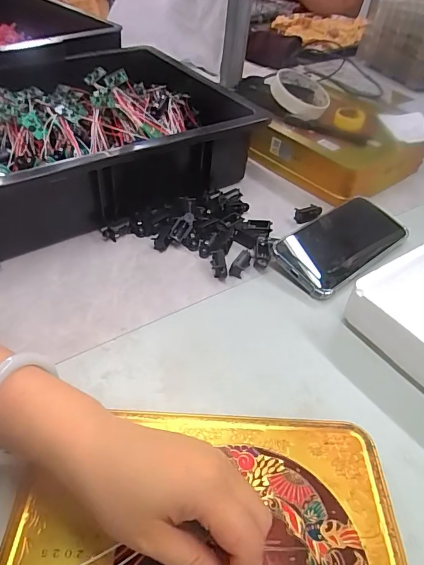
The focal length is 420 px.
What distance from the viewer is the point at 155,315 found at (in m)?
0.390

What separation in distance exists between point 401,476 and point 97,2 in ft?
3.820

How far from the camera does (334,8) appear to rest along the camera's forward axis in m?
1.246

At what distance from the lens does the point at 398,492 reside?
284mm

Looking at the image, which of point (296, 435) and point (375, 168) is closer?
point (296, 435)

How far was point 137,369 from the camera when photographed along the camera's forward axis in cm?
34.4

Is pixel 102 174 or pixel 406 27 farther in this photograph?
pixel 406 27

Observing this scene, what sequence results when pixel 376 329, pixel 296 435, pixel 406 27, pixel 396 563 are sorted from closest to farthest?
pixel 396 563 < pixel 296 435 < pixel 376 329 < pixel 406 27

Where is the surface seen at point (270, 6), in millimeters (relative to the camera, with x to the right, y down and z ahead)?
(154, -734, 1138)

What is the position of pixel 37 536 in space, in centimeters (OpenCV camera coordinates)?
(-10.3, 15.1, 23.9)

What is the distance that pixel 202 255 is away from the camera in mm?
454

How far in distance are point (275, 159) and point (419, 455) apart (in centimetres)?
40.8

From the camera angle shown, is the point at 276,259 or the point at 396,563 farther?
the point at 276,259

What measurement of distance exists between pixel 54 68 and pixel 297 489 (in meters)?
0.608

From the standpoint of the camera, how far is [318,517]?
0.844 feet

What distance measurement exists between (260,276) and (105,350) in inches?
6.93

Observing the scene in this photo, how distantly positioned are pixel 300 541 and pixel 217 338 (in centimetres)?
17.0

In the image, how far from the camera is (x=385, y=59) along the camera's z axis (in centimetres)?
90.7

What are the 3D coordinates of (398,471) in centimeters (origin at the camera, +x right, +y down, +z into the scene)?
(13.3, 13.6, 29.6)

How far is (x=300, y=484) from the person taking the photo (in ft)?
0.890

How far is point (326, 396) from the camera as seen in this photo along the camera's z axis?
1.108 feet

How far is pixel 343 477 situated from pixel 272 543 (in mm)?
67

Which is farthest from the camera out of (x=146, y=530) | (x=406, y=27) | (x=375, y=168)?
(x=406, y=27)
